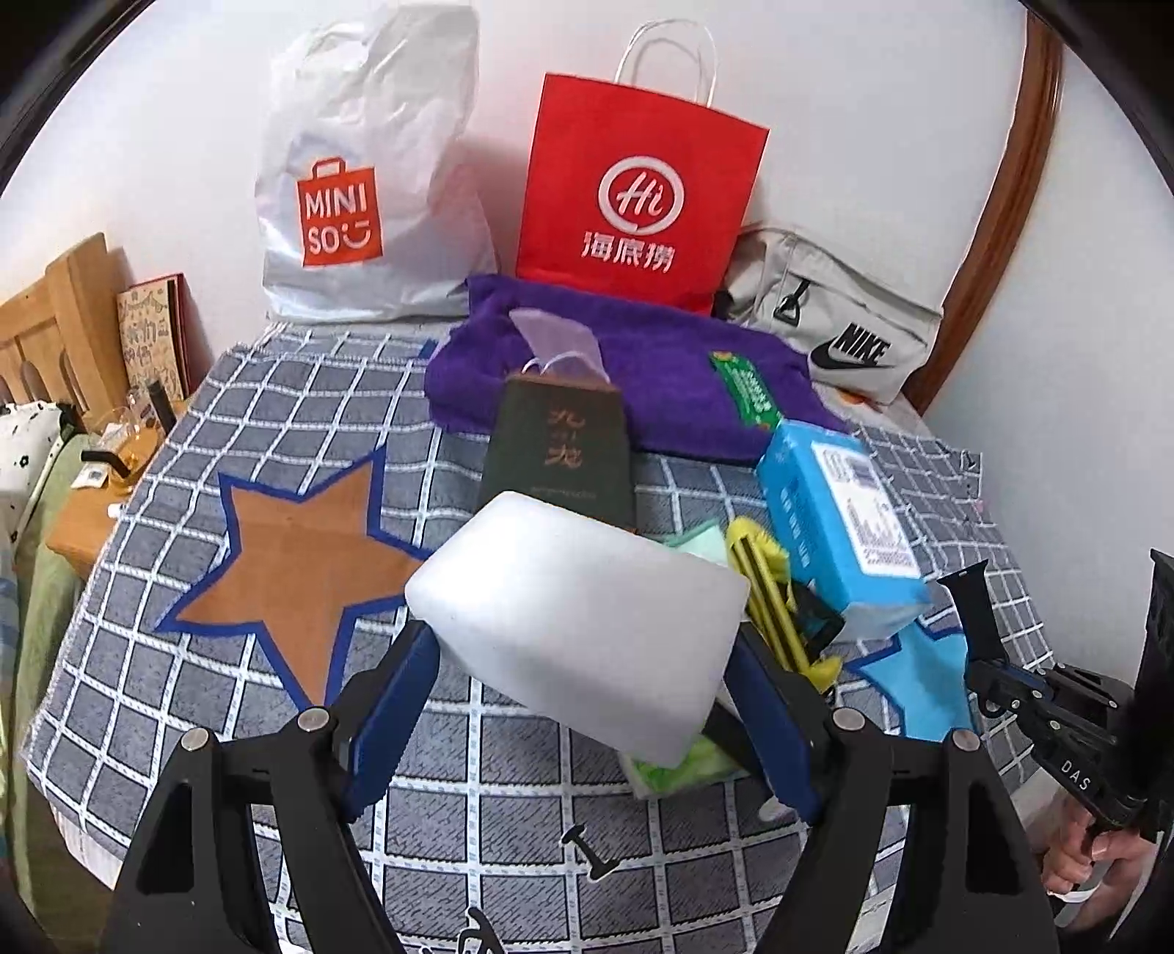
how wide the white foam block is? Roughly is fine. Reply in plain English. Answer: Side to side, the width of the white foam block is about 0.05 m.
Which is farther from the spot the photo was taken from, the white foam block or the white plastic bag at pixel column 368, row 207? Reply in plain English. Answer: Between the white plastic bag at pixel column 368, row 207 and the white foam block, the one that lies farther from the camera is the white plastic bag.
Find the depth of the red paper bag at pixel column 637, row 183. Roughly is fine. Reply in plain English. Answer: The camera depth at the red paper bag at pixel column 637, row 183 is 0.36 m.
